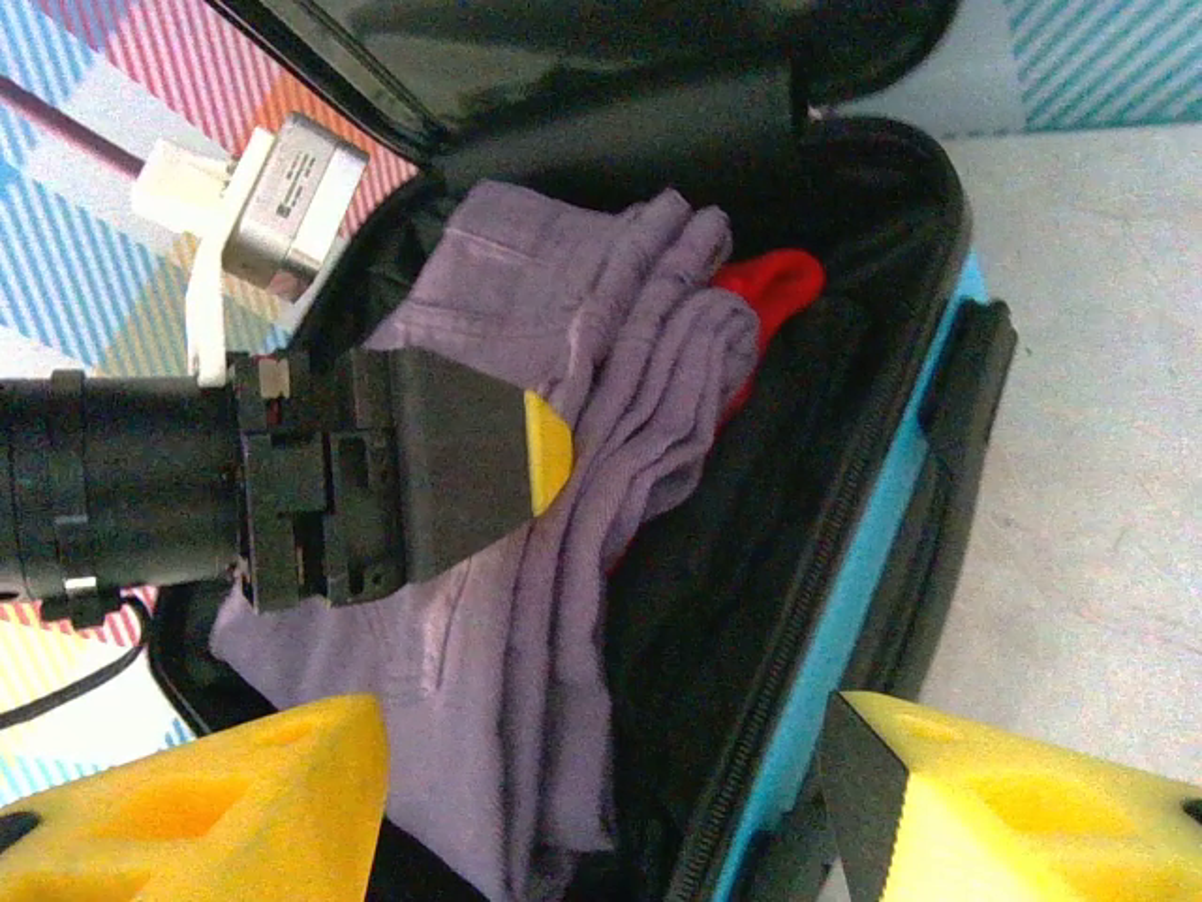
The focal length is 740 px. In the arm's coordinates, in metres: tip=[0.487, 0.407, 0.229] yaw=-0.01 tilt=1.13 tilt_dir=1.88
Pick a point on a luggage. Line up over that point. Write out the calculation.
Luggage: pixel (598, 104)
Where the gripper would land: (956, 851)
Gap right in the picture ≈ -0.047 m
Gap up in the picture ≈ 0.276 m
Picture right, in the arm's axes = (cos(yaw), sin(yaw)) = (cos(-0.01), sin(-0.01)) = (1.000, -0.010)
Picture up, in the arm's axes = (-sin(yaw), cos(yaw)) = (0.010, 1.000)
Move = gap right × picture right + gap up × picture up = -0.047 × (1.000, -0.010) + 0.276 × (0.010, 1.000) = (-0.044, 0.276) m
New position = tip + move = (0.487, 0.407) + (-0.044, 0.276) = (0.443, 0.683) m
Distance to move = √((-0.044)² + 0.276²) = 0.279 m
Lined up before moving (within 0.02 m)? 0.279 ≥ 0.02, so no
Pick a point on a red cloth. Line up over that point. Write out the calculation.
Red cloth: pixel (778, 282)
Where the gripper would land: (956, 851)
Gap right in the picture ≈ -0.001 m
Gap up in the picture ≈ 0.190 m
Picture right, in the arm's axes = (cos(yaw), sin(yaw)) = (cos(-0.01), sin(-0.01)) = (1.000, -0.010)
Picture up, in the arm's axes = (-sin(yaw), cos(yaw)) = (0.010, 1.000)
Move = gap right × picture right + gap up × picture up = -0.001 × (1.000, -0.010) + 0.190 × (0.010, 1.000) = (0.001, 0.190) m
New position = tip + move = (0.487, 0.407) + (0.001, 0.190) = (0.488, 0.597) m
Distance to move = √(0.001² + 0.190²) = 0.190 m
Lined up before moving (within 0.02 m)? 0.190 ≥ 0.02, so no
